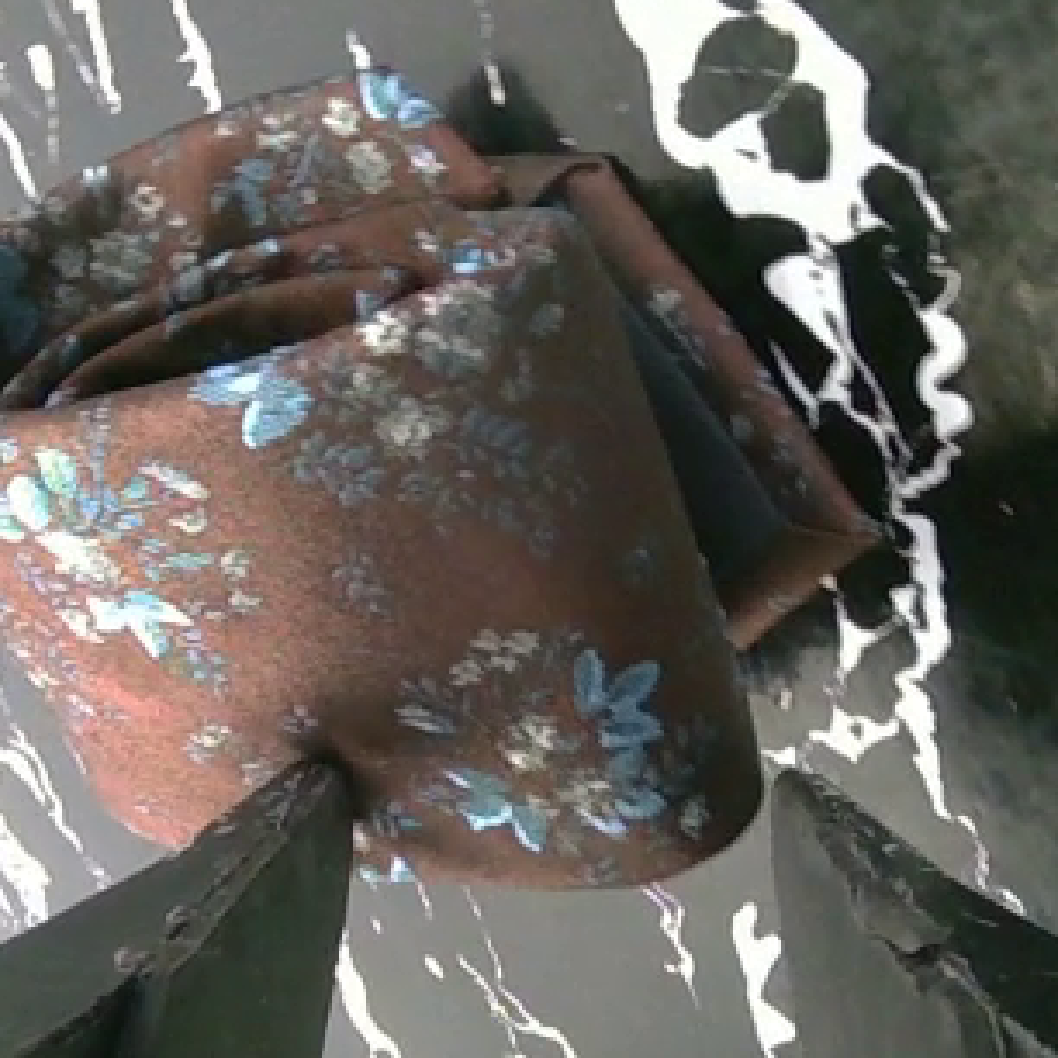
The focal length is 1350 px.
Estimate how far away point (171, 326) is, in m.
0.164
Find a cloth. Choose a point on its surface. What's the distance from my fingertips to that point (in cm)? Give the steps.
Where the fingertips would meet: at (561, 796), depth ≈ 14.9 cm
Cloth: at (278, 420), depth ≈ 11.6 cm
Ahead = object depth - fingertip depth = 11.6 - 14.9 = -3.3 cm
Right of the fingertips ≈ -2.4 cm
Down from the fingertips ≈ -3.7 cm
Distance = √(ahead² + right² + down²) = √((-3.3)² + (-2.4)² + (-3.7)²) = 5.5 cm
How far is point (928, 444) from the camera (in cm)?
14.8
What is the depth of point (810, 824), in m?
0.130
